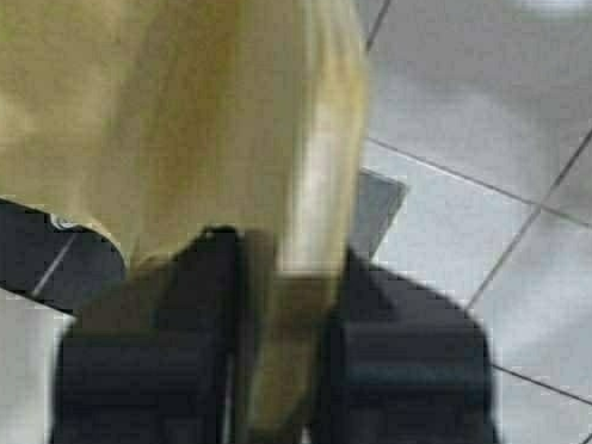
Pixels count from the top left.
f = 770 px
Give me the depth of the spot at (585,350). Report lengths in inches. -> about 43 inches
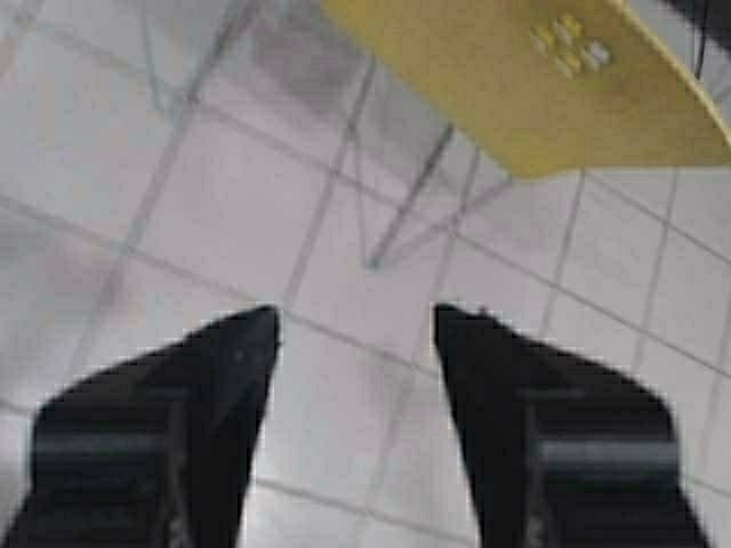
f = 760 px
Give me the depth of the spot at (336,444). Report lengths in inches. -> about 50 inches
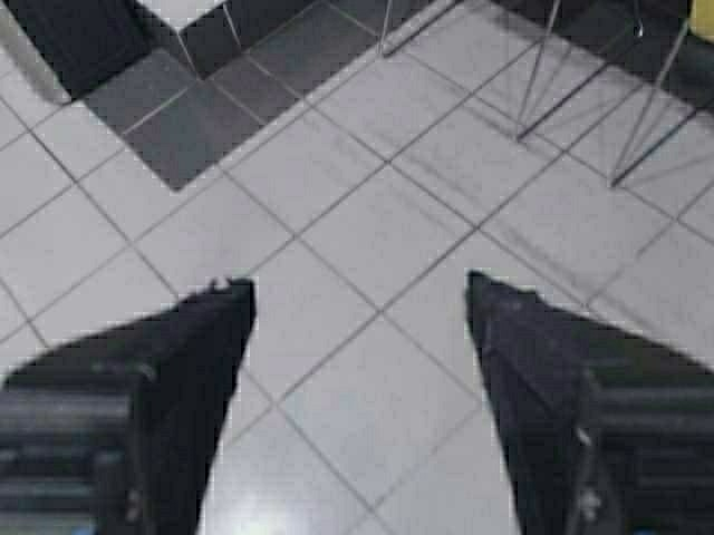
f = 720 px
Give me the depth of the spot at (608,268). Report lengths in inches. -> about 54 inches
